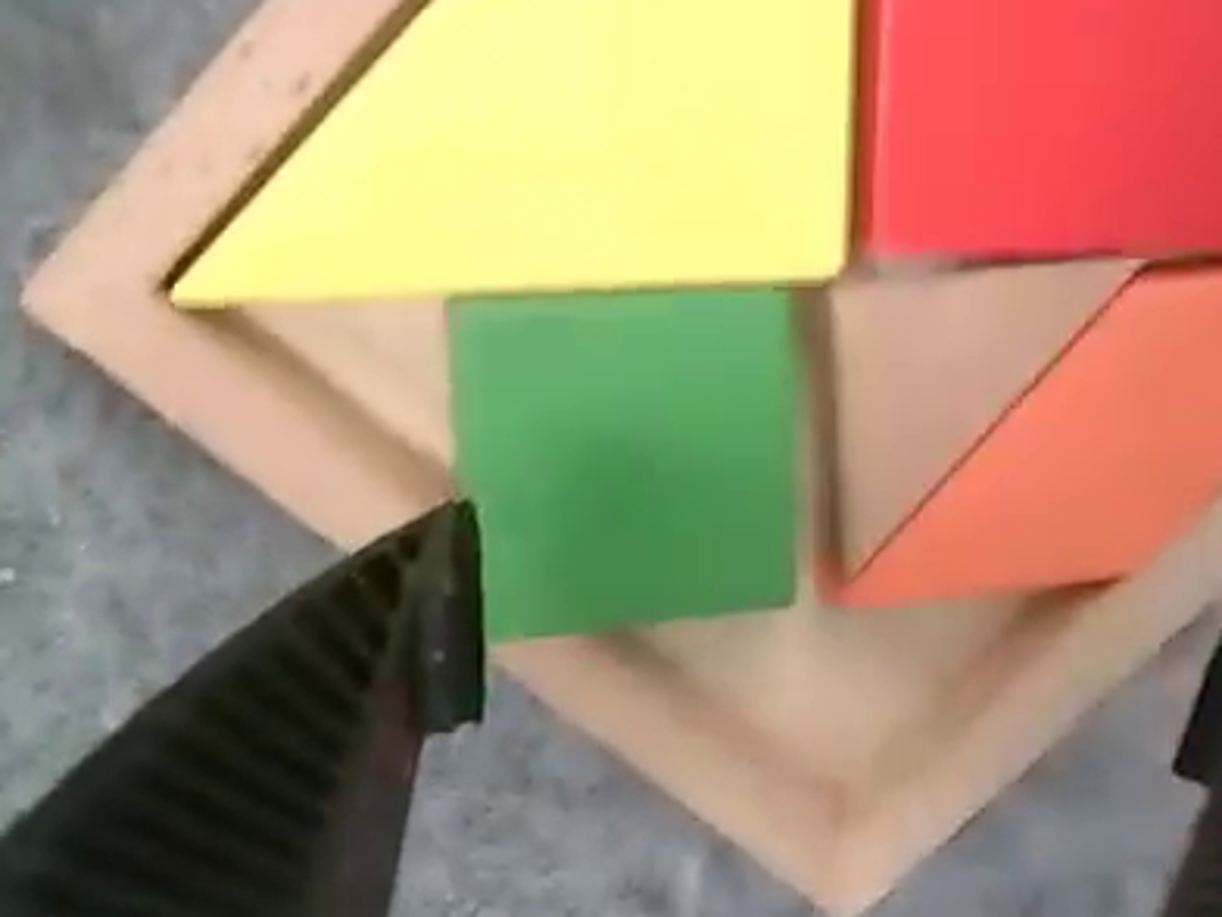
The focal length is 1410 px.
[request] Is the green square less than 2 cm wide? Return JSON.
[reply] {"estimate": false}
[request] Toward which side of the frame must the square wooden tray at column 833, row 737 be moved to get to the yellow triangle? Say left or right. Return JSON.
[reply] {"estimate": "left"}
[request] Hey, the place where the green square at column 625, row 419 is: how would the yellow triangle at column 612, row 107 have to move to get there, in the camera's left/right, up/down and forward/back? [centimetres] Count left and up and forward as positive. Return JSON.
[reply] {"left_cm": -0.2, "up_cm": -3.1, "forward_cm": 0.8}
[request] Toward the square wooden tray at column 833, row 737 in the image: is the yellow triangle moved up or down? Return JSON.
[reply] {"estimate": "down"}
